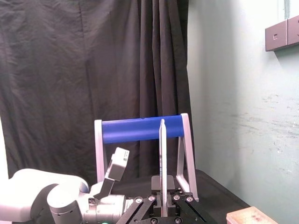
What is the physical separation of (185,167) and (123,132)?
1.316ft

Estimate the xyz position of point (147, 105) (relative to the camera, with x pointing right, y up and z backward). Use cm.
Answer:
(-2.1, 5.3, -110.5)

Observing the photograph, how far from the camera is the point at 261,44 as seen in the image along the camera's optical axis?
2.516ft

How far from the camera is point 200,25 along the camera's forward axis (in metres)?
1.188

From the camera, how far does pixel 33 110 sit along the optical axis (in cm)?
132.1

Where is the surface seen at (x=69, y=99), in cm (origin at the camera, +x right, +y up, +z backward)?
(-57.7, 10.5, -128.3)

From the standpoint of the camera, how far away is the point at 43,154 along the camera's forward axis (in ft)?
4.441

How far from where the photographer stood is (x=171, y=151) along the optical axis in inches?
38.87

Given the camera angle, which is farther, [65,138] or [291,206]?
[65,138]

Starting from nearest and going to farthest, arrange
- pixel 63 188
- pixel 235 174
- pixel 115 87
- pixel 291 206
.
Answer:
1. pixel 63 188
2. pixel 291 206
3. pixel 235 174
4. pixel 115 87

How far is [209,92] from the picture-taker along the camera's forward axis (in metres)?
1.176

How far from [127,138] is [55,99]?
0.958 meters

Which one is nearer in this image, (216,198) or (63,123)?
(216,198)

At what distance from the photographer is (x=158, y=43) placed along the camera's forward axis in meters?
0.980

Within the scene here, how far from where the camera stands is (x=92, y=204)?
0.358m

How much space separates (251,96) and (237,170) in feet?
1.365

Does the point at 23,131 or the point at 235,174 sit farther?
the point at 23,131

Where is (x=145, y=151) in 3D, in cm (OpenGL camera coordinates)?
(-3.8, -21.7, -111.1)

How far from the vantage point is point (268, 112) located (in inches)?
30.07

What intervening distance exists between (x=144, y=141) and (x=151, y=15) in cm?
73.2

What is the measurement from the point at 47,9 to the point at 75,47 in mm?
311

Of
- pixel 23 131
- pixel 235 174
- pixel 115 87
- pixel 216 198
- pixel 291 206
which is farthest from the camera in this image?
pixel 23 131

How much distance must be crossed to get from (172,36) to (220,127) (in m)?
0.594
